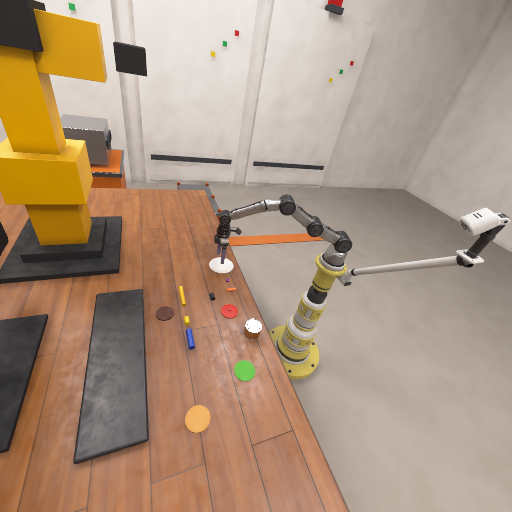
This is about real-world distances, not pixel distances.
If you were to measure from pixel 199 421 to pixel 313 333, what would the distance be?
3.505 feet

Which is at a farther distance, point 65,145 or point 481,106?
point 481,106

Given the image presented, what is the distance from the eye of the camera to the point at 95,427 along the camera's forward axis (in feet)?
2.36

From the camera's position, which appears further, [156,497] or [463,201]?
[463,201]

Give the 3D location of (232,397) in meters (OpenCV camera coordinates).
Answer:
(-0.079, 0.475, 0.865)

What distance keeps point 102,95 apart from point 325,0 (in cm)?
291.9

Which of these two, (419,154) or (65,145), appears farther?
(419,154)

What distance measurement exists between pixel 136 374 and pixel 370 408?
1574 mm

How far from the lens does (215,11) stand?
282.6cm

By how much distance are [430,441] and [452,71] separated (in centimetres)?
554.2

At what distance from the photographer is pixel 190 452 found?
2.388 feet

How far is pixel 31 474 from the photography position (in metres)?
0.64

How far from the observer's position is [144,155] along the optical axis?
136.94 inches

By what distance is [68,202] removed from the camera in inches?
41.18

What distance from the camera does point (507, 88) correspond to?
4011 mm

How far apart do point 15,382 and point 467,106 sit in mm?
6528

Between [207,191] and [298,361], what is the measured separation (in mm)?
2066

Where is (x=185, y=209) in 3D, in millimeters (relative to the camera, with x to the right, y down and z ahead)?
(-488, -322, 1783)

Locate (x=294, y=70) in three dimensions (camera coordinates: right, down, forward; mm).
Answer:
(516, -2485, 3453)

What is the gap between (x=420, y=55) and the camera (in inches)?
157.19

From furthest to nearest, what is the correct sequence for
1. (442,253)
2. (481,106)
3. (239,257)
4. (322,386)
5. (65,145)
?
1. (481,106)
2. (442,253)
3. (239,257)
4. (322,386)
5. (65,145)

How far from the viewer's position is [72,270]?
1136 mm

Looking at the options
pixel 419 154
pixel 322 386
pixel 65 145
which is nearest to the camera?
pixel 65 145
